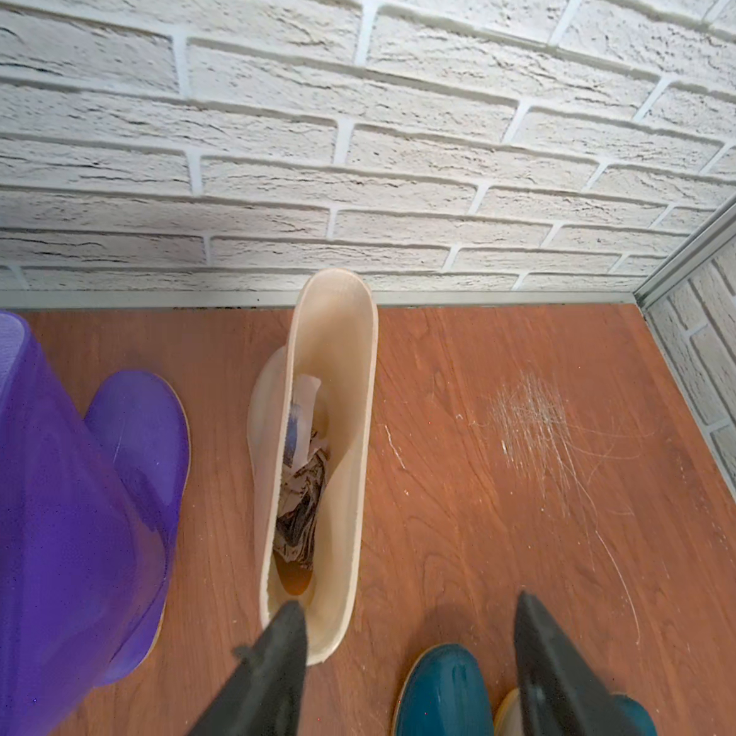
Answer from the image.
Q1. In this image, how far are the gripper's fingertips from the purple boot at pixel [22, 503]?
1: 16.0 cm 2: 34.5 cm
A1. 1

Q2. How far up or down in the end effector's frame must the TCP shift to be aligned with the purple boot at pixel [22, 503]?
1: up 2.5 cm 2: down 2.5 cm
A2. 2

